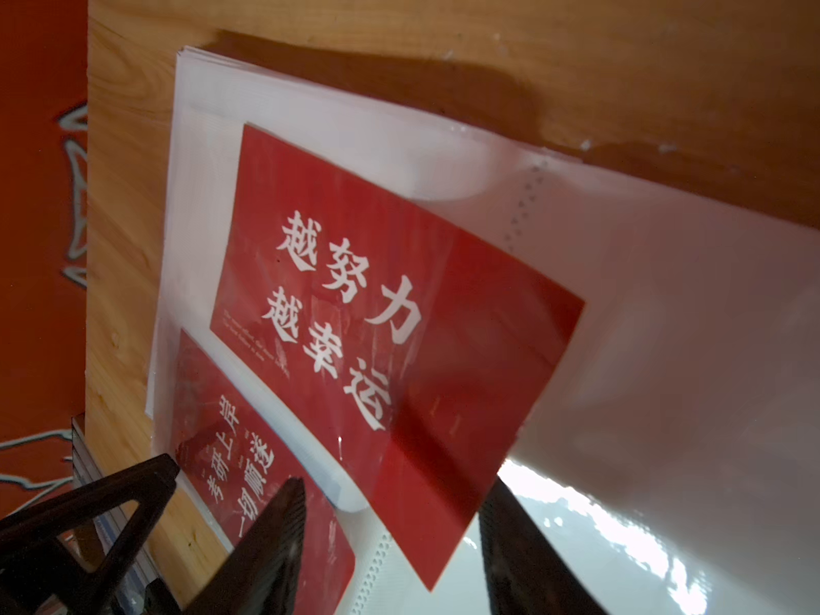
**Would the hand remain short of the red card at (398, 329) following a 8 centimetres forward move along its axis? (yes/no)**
no

